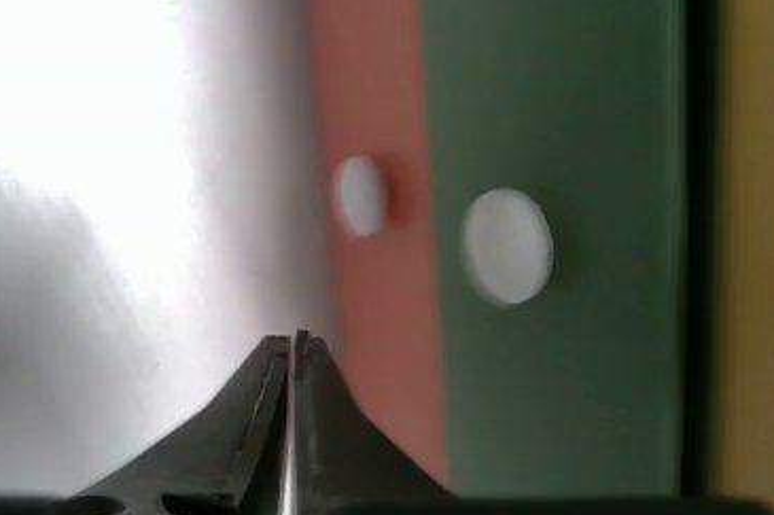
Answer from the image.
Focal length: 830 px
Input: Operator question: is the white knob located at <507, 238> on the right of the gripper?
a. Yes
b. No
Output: a
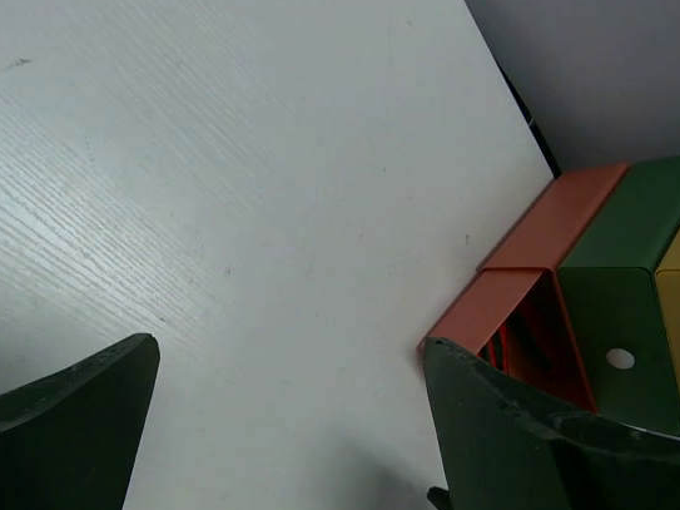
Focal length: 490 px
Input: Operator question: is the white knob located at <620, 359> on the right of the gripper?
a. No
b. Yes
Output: b
